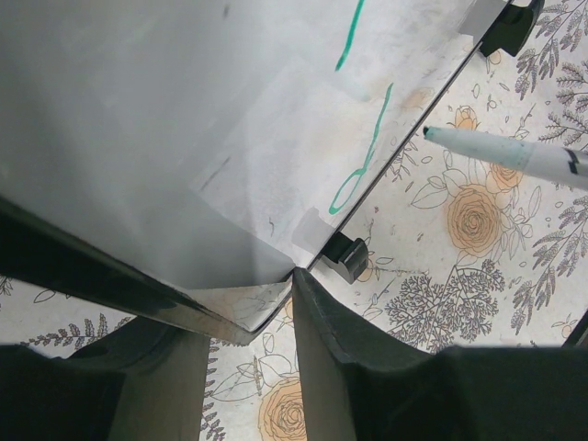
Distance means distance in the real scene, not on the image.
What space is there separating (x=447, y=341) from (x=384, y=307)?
1.86 inches

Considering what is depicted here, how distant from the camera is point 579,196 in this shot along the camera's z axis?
270 millimetres

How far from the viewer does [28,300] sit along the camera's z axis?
0.491 feet

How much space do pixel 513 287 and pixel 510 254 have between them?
0.020 meters

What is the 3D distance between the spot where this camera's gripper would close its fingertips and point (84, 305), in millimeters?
75

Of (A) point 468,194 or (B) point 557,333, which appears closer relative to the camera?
(A) point 468,194

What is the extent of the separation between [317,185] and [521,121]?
20.2 centimetres

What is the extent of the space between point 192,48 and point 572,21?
31.5 cm

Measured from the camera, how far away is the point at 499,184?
24.4cm

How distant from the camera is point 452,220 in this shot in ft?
0.756

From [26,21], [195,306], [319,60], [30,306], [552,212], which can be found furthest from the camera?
[552,212]

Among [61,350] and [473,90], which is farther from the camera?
[473,90]

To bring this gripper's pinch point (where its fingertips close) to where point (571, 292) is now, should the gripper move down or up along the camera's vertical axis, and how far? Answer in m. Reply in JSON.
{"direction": "down", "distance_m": 0.026}

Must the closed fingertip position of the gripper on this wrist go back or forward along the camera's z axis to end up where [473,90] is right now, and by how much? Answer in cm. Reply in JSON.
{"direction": "forward", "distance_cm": 8.8}

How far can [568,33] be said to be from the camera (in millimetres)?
266

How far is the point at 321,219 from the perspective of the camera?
0.136 m

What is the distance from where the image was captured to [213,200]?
0.204 feet

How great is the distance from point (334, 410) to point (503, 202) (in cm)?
21.4

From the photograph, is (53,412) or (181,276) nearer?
(53,412)

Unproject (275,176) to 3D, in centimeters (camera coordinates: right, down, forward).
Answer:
(-0.4, -0.9, 7.8)

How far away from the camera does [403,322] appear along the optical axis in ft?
0.715

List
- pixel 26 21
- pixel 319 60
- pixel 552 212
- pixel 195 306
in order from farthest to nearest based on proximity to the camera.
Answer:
pixel 552 212
pixel 195 306
pixel 319 60
pixel 26 21

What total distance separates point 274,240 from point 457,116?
0.174m

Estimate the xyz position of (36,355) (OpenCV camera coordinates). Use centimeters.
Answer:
(-2.3, 1.2, 3.4)

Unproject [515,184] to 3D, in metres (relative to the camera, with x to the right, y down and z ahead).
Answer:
(0.133, -0.022, 0.249)

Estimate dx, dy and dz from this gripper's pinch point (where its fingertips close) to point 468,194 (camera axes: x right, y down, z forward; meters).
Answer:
(0.114, -0.035, 0.087)

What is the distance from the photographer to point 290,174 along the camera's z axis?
8.4 cm
